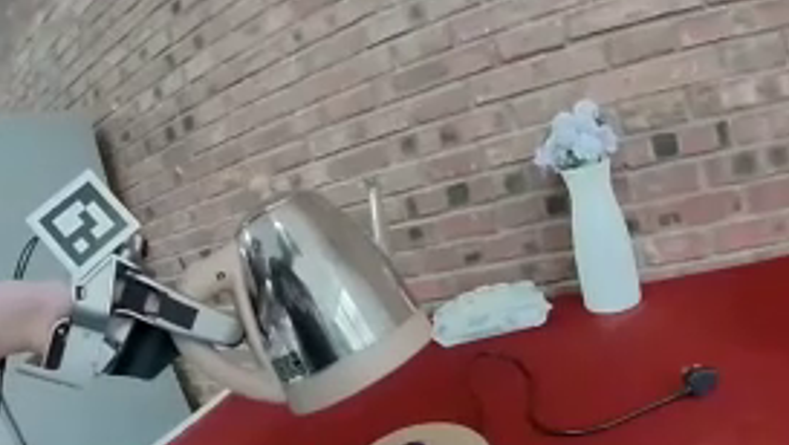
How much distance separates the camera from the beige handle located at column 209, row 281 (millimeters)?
About 374mm
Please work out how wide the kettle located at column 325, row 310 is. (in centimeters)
About 19.1cm
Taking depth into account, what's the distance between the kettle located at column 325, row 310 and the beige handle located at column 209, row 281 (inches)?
About 4.3in
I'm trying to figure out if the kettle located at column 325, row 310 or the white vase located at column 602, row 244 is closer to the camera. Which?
The kettle
